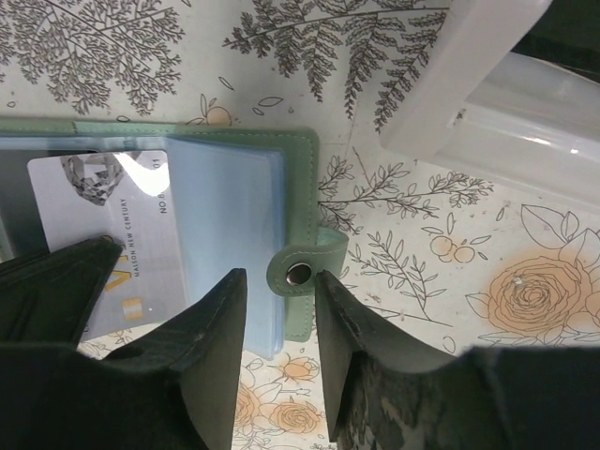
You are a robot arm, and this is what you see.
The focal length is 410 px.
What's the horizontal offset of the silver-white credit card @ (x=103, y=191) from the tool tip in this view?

left by 7 cm

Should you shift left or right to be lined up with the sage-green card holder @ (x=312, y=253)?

right

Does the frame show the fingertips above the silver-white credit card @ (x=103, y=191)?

no

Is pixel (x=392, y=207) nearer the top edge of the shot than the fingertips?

yes

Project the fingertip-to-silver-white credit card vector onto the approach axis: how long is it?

~4 cm

